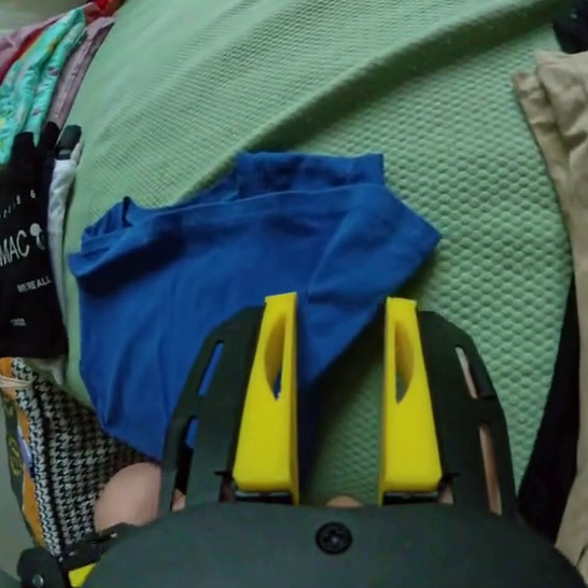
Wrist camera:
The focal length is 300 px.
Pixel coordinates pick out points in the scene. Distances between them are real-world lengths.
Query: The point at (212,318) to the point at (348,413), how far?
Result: 0.138 m
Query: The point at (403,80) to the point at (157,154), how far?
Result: 0.283 m
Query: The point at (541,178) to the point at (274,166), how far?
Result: 0.191 m
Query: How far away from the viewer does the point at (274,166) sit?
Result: 0.227 m
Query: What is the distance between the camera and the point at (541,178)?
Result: 0.139 m
